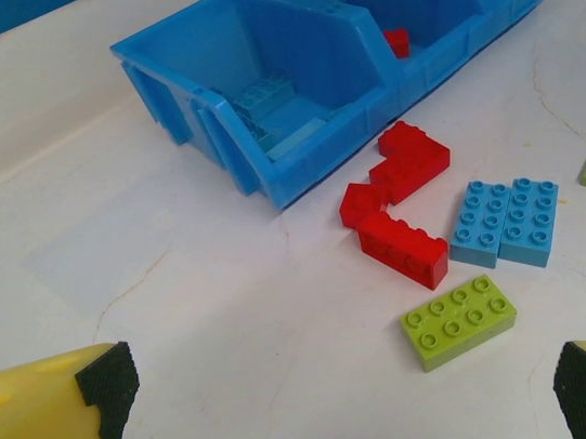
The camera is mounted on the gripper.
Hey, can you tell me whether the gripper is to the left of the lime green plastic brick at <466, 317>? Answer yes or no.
yes
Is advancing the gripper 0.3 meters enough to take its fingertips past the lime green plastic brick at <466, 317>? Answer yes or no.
yes
